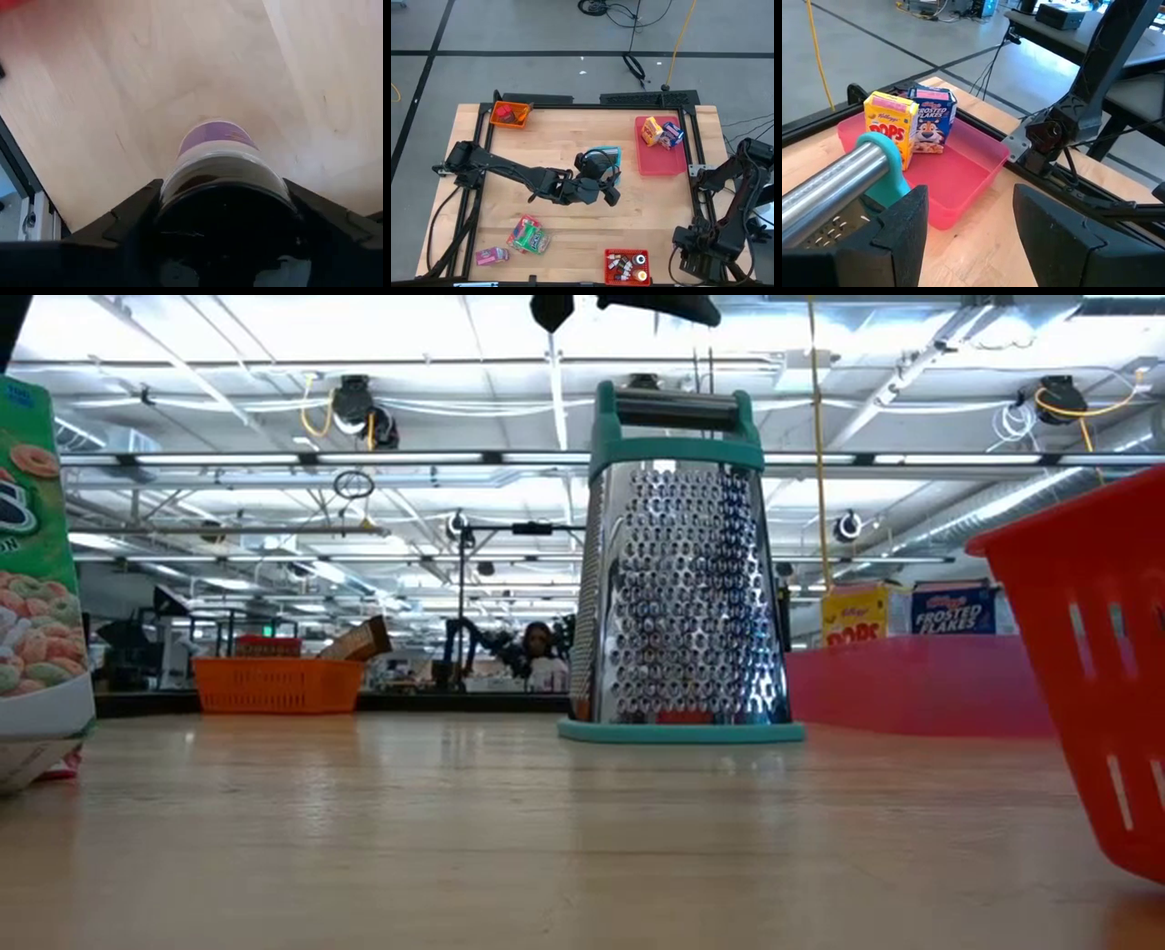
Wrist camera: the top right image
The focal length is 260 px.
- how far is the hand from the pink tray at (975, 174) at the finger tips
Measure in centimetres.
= 38.5
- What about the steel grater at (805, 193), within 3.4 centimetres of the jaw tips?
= no
